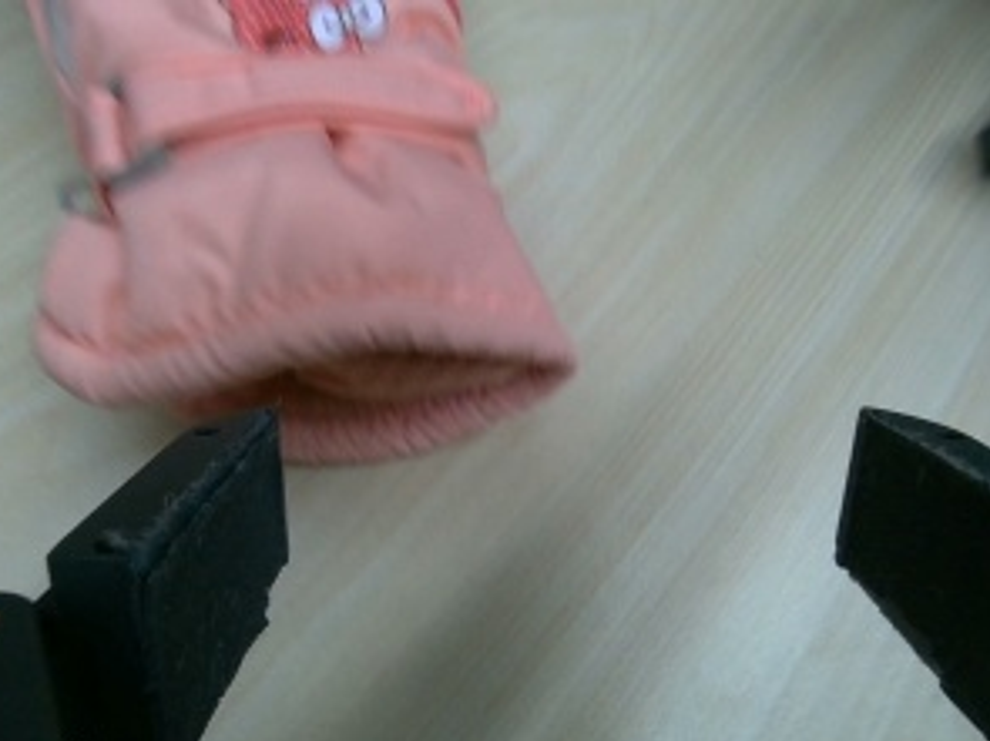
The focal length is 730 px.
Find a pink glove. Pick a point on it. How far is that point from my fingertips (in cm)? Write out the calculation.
Where the fingertips would meet: pixel (562, 451), depth ≈ 11.4 cm
Pink glove: pixel (290, 273), depth ≈ 11.3 cm
Ahead = object depth - fingertip depth = 11.3 - 11.4 = -0.1 cm
Right of the fingertips ≈ -4.2 cm
Down from the fingertips ≈ -2.8 cm
Distance = √(ahead² + right² + down²) = √((-0.1)² + (-4.2)² + (-2.8)²) = 5.0 cm
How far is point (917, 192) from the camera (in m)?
0.201
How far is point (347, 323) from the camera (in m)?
0.111
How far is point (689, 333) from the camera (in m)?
0.176
